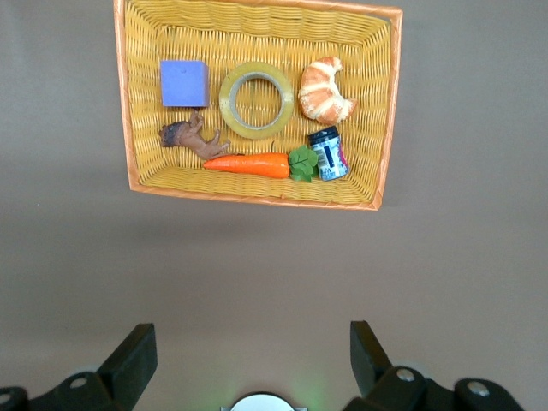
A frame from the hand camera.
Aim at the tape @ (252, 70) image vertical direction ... up
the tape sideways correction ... 2.1 centimetres to the left
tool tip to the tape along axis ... 35.0 centimetres
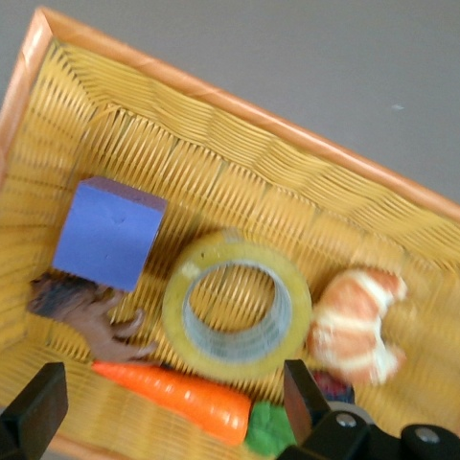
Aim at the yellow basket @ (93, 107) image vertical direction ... up
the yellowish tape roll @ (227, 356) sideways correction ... 3.4 centimetres to the right
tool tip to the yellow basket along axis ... 13.6 centimetres
